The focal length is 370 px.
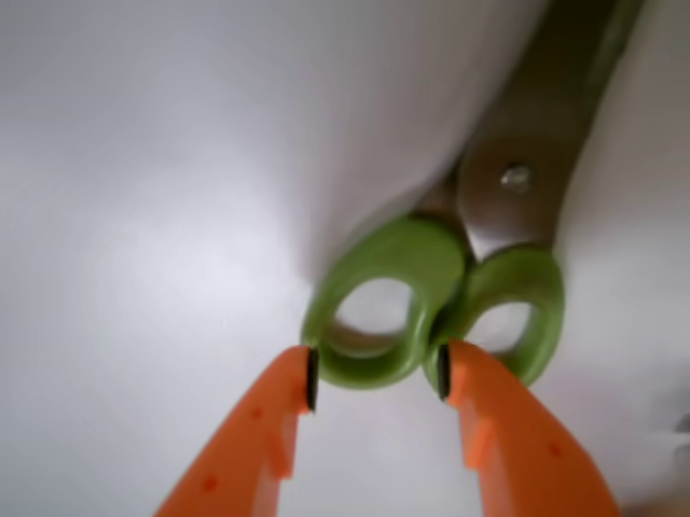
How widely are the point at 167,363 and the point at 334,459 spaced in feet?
0.193

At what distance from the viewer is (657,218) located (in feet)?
0.221

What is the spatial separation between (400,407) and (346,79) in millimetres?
81

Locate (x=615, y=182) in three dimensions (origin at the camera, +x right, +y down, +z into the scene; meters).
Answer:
(0.044, -0.014, 0.063)

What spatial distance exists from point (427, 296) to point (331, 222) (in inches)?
0.89

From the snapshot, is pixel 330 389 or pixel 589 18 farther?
pixel 330 389

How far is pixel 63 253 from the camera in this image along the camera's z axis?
71 mm

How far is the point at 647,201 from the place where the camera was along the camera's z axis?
6.6 centimetres

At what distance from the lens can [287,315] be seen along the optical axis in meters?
0.080

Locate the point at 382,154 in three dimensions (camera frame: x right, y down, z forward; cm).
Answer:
(0.4, -1.8, 6.0)

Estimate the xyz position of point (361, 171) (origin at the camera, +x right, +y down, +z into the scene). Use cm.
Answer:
(0.1, -1.6, 6.2)

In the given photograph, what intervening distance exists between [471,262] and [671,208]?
0.122ft

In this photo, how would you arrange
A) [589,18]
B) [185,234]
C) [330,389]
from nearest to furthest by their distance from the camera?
[589,18] < [185,234] < [330,389]

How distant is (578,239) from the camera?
0.230ft

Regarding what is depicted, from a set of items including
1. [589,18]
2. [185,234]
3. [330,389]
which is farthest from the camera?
[330,389]

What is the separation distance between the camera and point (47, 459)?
0.115 metres

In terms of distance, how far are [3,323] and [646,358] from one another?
0.495ft

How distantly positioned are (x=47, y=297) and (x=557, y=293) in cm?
10.4

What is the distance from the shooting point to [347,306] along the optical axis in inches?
3.10

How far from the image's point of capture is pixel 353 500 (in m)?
0.129

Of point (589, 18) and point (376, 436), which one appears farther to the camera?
point (376, 436)

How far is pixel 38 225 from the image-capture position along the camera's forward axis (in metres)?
0.068
